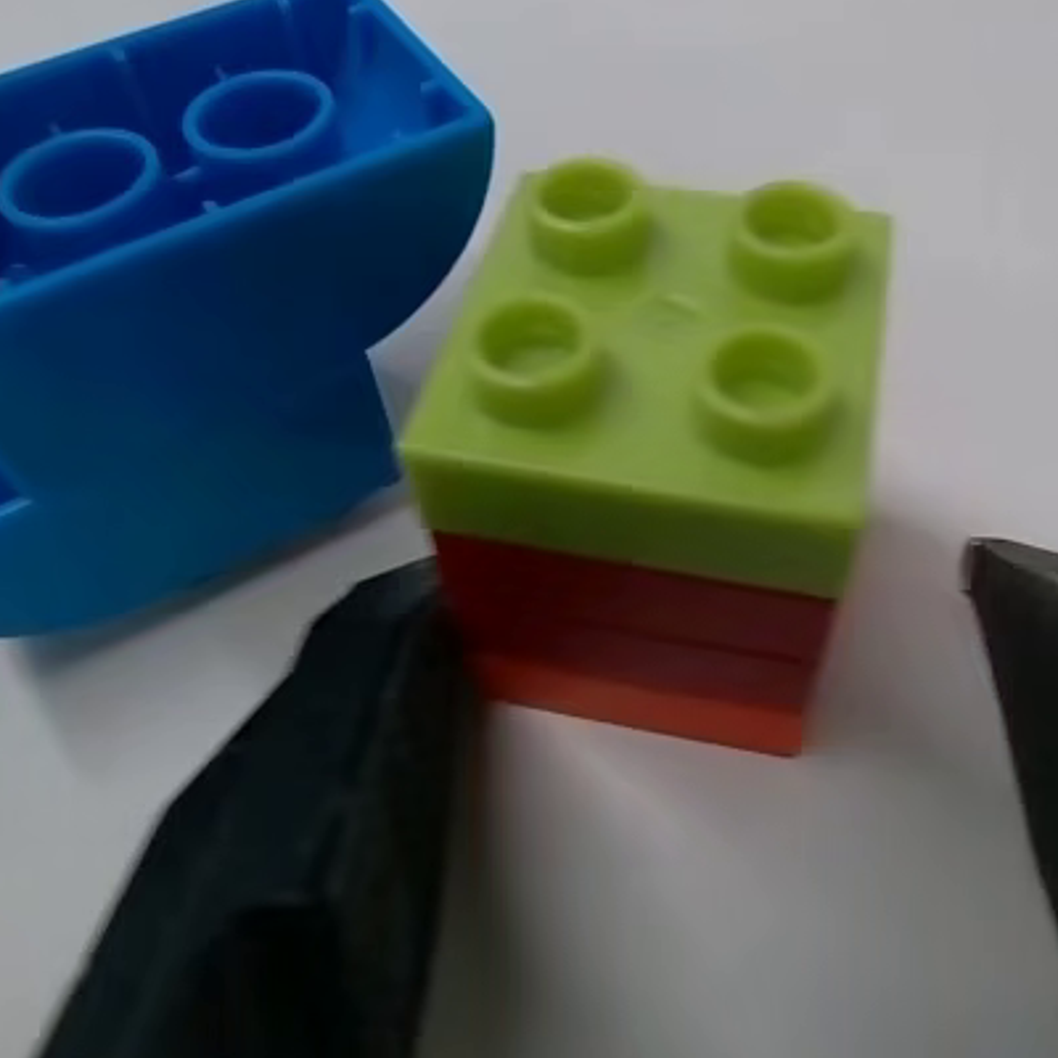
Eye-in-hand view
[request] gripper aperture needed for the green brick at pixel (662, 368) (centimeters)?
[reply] 3.1
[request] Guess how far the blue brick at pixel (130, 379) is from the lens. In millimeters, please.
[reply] 84
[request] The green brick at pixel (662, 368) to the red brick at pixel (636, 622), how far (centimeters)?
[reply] 2.1
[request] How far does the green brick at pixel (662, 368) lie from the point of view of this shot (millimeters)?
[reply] 77
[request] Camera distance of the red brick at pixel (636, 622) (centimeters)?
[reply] 8.3
